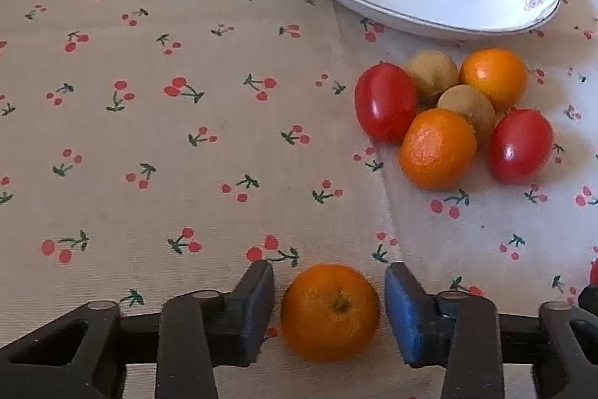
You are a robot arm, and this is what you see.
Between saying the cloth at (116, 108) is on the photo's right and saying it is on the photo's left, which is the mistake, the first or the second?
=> the first
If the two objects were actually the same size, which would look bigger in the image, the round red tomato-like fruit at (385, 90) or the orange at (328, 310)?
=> the orange
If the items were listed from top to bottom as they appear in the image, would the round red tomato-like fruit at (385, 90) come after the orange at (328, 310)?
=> no
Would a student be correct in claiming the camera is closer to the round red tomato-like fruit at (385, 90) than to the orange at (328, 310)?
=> no
